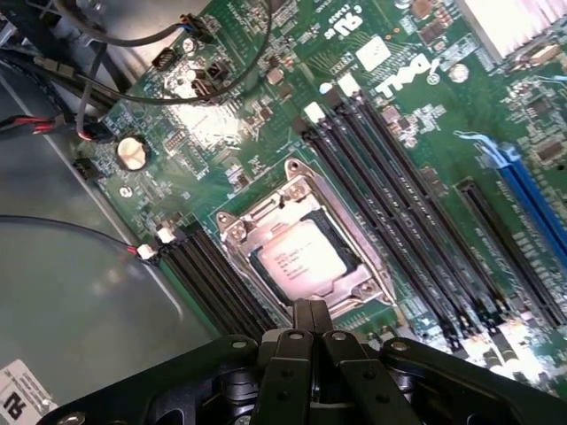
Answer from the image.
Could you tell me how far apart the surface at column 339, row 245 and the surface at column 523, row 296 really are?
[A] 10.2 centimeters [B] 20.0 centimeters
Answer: A
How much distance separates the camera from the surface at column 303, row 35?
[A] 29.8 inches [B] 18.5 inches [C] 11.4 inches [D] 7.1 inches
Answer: D
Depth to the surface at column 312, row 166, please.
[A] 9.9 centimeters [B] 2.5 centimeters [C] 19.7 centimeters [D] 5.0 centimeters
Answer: C
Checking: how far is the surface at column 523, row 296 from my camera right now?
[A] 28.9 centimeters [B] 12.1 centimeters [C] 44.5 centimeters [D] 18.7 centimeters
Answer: D
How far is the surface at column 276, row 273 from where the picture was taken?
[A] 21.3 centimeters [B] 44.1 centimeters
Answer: A
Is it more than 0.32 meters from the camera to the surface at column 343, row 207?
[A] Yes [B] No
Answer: B
